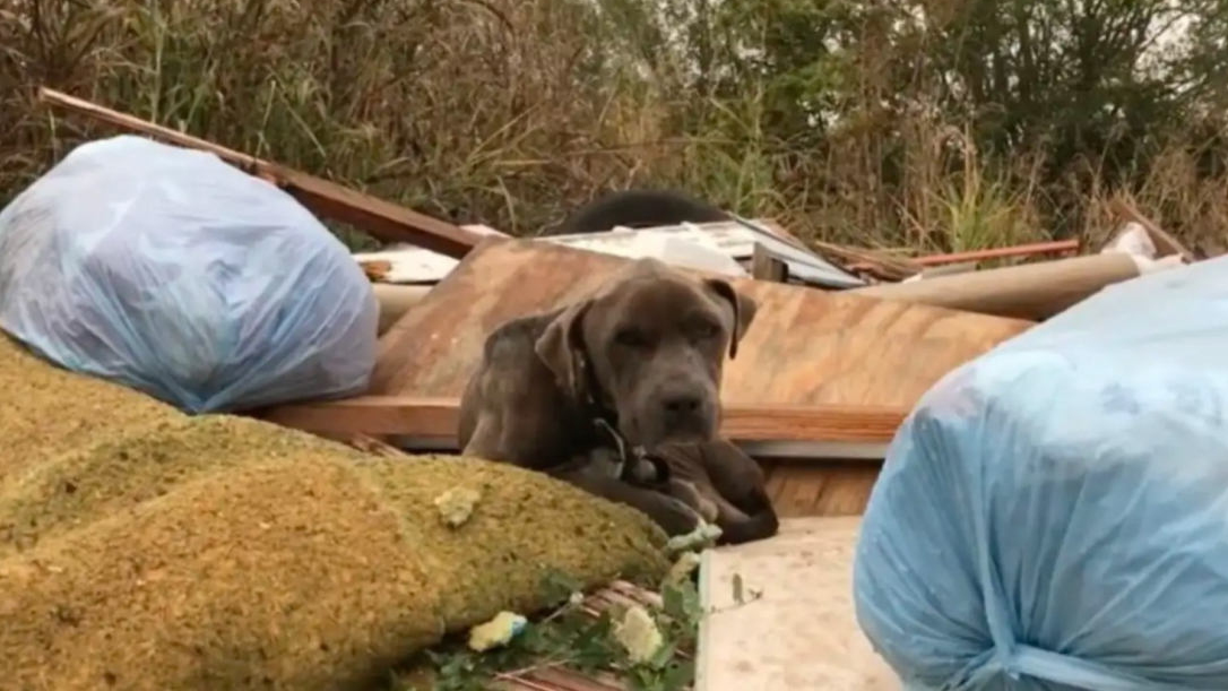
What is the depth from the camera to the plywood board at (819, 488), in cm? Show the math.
Edges: (759, 464), (881, 464)
True size across the line of sight ≈ 27.2 cm
Apparent size = 881 - 759 = 122 px
Focal length ≈ 1750 px
Depth = focal length · true size / apparent size = 1750 · 27.2 / 122 = 390.2 cm
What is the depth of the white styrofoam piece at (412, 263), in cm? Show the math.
Edges: (355, 260), (458, 260)
True size across the line of sight ≈ 34.6 cm
Apparent size = 458 - 355 = 103 px
Depth = focal length · true size / apparent size = 1750 · 34.6 / 103 = 587.9 cm
